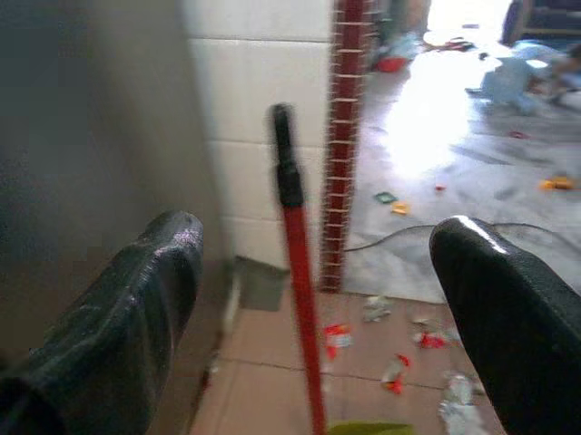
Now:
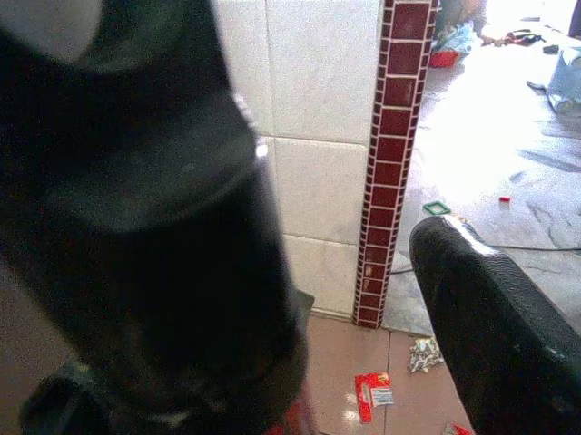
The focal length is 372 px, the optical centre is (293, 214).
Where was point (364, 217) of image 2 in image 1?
[323, 203]
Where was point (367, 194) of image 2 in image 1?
[324, 185]
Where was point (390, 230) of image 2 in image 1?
[342, 212]
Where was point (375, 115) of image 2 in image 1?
[329, 126]
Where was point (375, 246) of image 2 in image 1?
[331, 225]
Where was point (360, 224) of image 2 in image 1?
[321, 208]
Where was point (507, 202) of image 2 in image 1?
[441, 190]
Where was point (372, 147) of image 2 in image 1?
[328, 149]
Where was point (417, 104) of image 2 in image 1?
[357, 119]
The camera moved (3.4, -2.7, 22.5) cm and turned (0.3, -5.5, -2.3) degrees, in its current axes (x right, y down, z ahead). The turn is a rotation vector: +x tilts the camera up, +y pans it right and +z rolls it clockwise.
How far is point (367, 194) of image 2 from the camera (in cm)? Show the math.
In image 1: (324, 185)
Lens distortion: small
Without the rotation = (324, 185) rotated by (-0.3, 5.5, 2.3) degrees = (361, 189)
Parallax in x = 361 - 367 = -6 px, too small to triangulate
Estimated depth ~ 71.8 cm
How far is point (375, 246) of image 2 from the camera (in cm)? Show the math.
In image 1: (331, 225)
Lens distortion: small
Without the rotation = (331, 225) rotated by (-0.3, 5.5, 2.3) degrees = (367, 229)
Parallax in y = 229 - 246 = -17 px
Pixels from centre = 229 - 214 = 15 px
Depth = (focal length * move down - pixels from centre * move ahead) / parallax = (372 * (-2.7) - 15 * 22.5) / (-17) = (-1004.4 - 337.5) / (-17) = -1341.9 / (-17) = 78.9 cm
